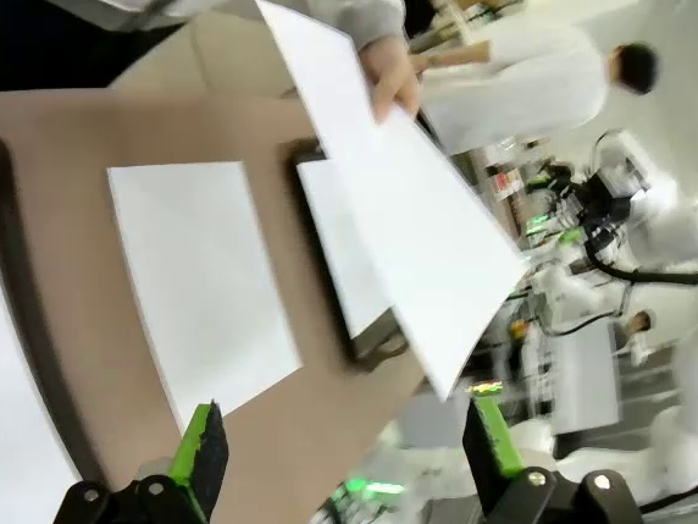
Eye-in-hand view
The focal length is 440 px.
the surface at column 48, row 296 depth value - 32.7cm
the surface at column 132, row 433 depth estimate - 36.5cm
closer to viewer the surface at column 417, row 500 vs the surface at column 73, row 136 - the surface at column 73, row 136
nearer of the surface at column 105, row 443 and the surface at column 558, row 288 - the surface at column 105, row 443
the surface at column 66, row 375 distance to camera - 32.4cm
